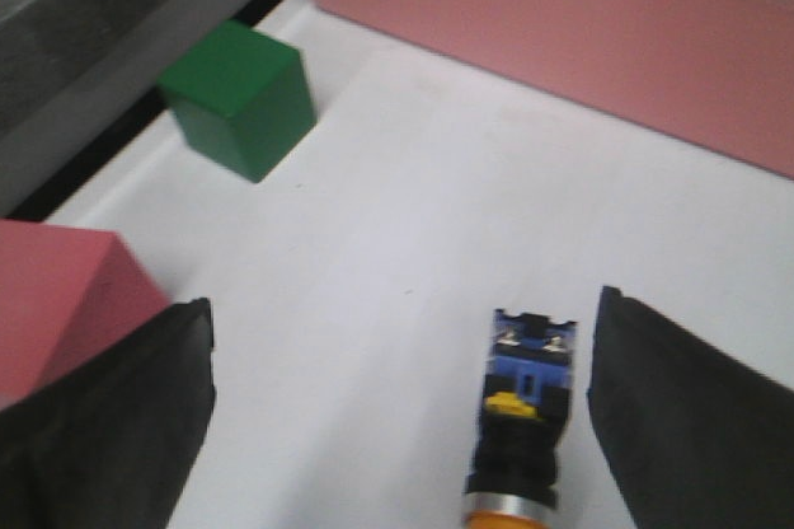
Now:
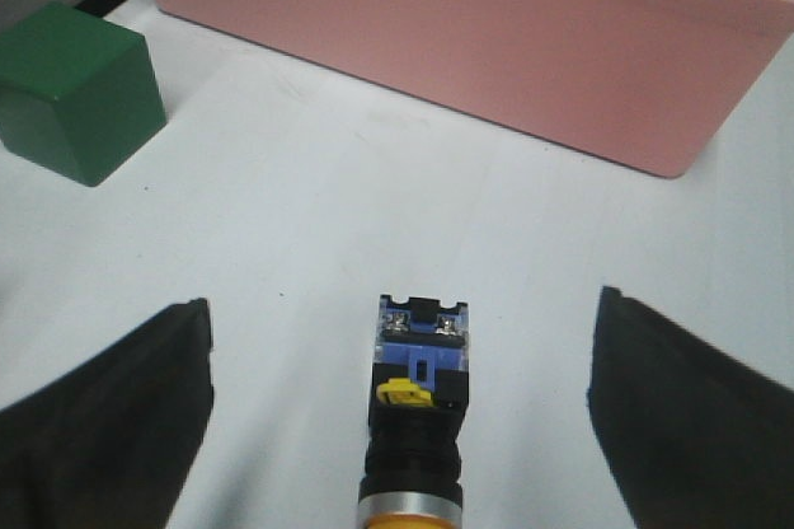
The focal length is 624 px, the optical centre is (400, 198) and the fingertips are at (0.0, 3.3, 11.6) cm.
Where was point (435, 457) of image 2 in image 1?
[532, 464]
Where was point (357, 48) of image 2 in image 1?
[494, 47]
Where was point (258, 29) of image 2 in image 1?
[401, 26]
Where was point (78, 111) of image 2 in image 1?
[245, 122]
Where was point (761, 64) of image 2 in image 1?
out of view
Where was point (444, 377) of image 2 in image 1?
[547, 392]
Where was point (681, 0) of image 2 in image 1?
out of view
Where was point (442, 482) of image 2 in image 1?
[537, 488]
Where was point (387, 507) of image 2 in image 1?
[488, 505]
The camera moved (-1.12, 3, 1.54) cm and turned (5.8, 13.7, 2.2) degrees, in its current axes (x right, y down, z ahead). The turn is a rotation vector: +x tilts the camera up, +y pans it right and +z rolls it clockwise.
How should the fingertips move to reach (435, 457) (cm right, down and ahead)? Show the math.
In image 1: (532, 464)
Lens distortion: small
Without the rotation = (532, 464) rotated by (-5.8, -13.7, -2.2) degrees = (395, 532)
Shift in y = 532 - 457 = 75 px
Pixels from centre = 532 - 198 = 334 px
Depth = (focal length · move down - pixels from centre · move ahead) / shift = (624 · 3 - 334 · 1.54) / 75 = (1872 - 514.36) / 75 = 1357.64 / 75 = 18.1 cm
Right of the camera = (x - centre x) · depth / focal length = (435 - 400) · 18.1 / 624 = 1.0 cm
Down from the camera = (y - centre y) · depth / focal length = (457 - 198) · 18.1 / 624 = 7.5 cm
Offset = (right, down, depth) - fingertips = (1.0, 7.5, 18.1) - (0.0, 3.3, 11.6) = (1.0, 4.2, 6.5) cm
Is that point where the fingertips would close? no
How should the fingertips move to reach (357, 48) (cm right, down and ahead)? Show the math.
In image 1: (494, 47)
Lens distortion: small
Without the rotation = (494, 47) rotated by (-5.8, -13.7, -2.2) degrees = (339, 113)
Shift in y = 113 - 48 = 65 px
Pixels from centre = 113 - 198 = -85 px
Depth = (focal length · move down - pixels from centre · move ahead) / shift = (624 · 3 - (-85) · 1.54) / 65 = (1872 - (-130.9)) / 65 = 2002.9 / 65 = 30.8 cm
Right of the camera = (x - centre x) · depth / focal length = (357 - 400) · 30.8 / 624 = -2.1 cm
Down from the camera = (y - centre y) · depth / focal length = (48 - 198) · 30.8 / 624 = -7.4 cm
Offset = (right, down, depth) - fingertips = (-2.1, -7.4, 30.8) - (0.0, 3.3, 11.6) = (-2.1, -10.7, 19.2) cm
Is that point where the fingertips would close? no
